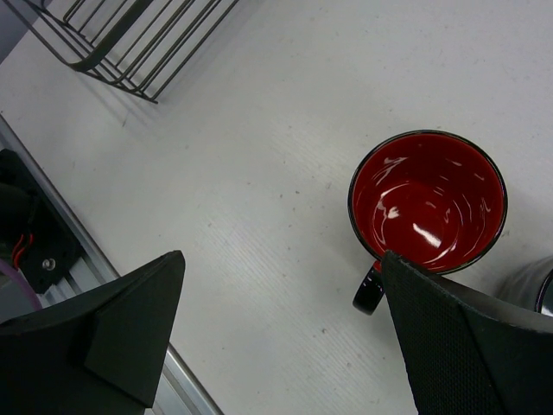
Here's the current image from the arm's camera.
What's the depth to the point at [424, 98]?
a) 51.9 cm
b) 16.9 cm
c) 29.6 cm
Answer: c
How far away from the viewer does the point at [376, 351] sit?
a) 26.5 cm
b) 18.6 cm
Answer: a
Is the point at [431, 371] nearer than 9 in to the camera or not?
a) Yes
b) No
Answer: a
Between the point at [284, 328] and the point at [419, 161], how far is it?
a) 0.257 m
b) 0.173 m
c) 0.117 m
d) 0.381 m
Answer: b
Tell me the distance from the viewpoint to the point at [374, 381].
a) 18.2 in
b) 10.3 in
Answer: b
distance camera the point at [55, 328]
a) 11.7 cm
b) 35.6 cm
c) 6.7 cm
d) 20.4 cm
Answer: c
